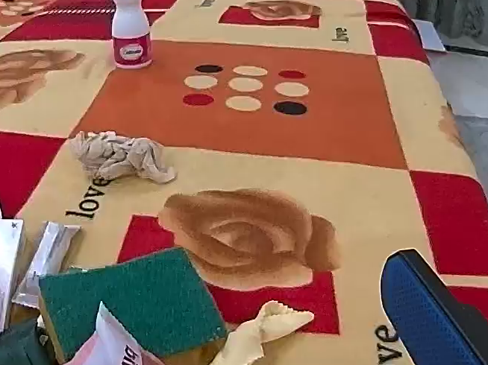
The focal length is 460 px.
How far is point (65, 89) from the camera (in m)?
0.550
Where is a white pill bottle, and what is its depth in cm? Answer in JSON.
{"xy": [130, 35], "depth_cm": 57.2}
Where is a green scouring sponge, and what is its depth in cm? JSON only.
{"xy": [133, 303], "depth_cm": 25.3}
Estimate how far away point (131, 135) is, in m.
0.461
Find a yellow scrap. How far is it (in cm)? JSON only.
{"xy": [245, 348], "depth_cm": 24.0}
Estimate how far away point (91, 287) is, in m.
0.255
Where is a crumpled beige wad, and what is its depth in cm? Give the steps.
Pixel: (122, 156)
Edge pixels: (75, 157), (164, 159)
Size in pixels = sqrt((164 - 75)**2 + (159 - 157)**2) = 89 px
True size ~ 7.8 cm
Depth = focal length * true size / size in pixels = 460 * 7.8 / 89 = 40.3 cm
